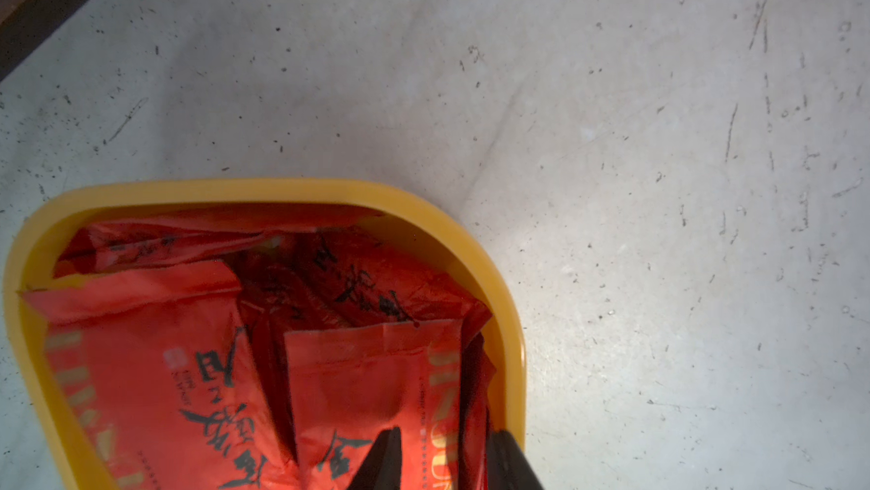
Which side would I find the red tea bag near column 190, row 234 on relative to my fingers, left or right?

left

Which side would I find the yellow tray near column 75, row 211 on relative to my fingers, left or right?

left

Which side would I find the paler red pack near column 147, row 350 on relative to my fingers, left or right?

left

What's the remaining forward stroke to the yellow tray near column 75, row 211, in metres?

0.025 metres

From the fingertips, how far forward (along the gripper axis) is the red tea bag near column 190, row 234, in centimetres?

2.5 centimetres

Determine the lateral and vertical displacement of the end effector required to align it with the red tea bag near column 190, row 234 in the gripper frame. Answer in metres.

left 0.073 metres, then up 0.052 metres

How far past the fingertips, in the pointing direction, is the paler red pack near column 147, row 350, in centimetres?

1.0 centimetres

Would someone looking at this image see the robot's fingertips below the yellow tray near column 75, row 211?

yes

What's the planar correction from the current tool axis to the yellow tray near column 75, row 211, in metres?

left 0.103 metres, then up 0.058 metres

